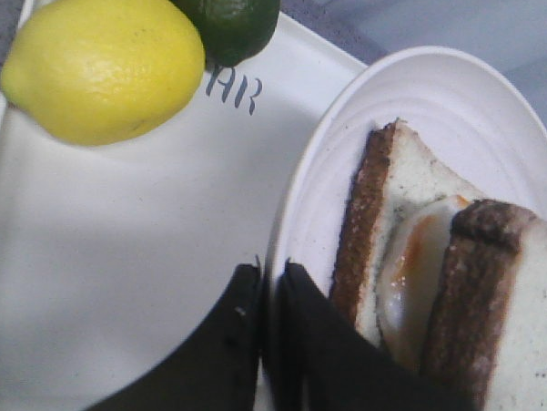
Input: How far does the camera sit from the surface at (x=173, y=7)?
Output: 20.7 cm.
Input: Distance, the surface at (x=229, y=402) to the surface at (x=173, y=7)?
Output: 19.2 cm.
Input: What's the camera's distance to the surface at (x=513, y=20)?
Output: 42.9 cm.
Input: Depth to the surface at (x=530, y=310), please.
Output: 13.5 cm.
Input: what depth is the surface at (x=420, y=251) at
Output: 15.2 cm.
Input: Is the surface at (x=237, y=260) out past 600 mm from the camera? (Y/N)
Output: N.
